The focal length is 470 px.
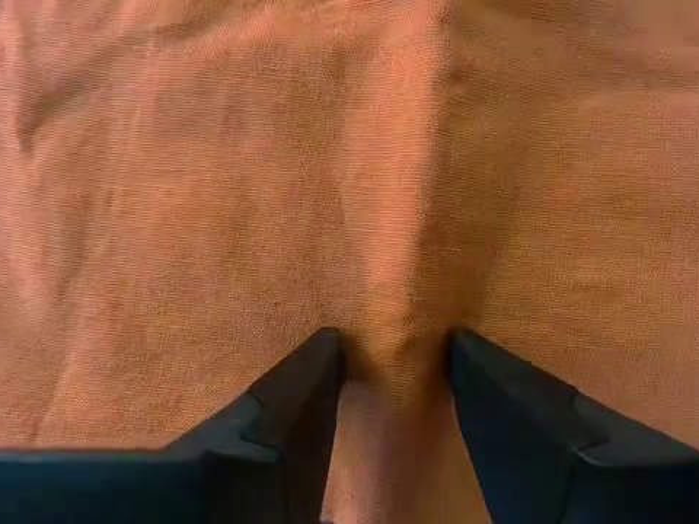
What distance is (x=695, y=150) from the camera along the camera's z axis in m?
0.103

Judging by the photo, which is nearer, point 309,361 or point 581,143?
point 309,361

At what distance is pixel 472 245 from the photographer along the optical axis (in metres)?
0.104

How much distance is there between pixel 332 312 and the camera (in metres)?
0.104

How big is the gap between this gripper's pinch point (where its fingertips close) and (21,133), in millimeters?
101

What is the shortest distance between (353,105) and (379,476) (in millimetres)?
82

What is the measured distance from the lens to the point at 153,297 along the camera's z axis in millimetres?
106

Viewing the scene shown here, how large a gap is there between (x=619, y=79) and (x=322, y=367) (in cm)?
9.2

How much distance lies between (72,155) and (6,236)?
2.4cm

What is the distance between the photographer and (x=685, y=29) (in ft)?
0.341

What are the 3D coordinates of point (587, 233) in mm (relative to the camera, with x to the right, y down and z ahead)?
(53, -6, 105)

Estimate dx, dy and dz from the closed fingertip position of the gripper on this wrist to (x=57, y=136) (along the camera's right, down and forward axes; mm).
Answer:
(-79, -50, 1)

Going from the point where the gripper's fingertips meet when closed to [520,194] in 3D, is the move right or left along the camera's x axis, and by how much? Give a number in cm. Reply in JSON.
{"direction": "right", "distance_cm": 2.9}

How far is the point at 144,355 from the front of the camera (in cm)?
10.5

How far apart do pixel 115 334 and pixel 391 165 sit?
0.237 ft

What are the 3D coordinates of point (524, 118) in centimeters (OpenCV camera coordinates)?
(4.0, -3.2, 10.6)

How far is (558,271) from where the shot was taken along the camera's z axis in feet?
0.340

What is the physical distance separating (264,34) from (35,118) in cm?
5.7

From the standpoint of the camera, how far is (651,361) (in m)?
0.101

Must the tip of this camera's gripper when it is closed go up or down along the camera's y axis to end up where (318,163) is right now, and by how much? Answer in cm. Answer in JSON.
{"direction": "up", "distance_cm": 4.2}

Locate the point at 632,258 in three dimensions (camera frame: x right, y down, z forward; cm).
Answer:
(6.2, -0.1, 10.3)

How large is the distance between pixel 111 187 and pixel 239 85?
38 mm

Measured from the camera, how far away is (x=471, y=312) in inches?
4.08

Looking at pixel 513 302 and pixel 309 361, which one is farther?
pixel 513 302
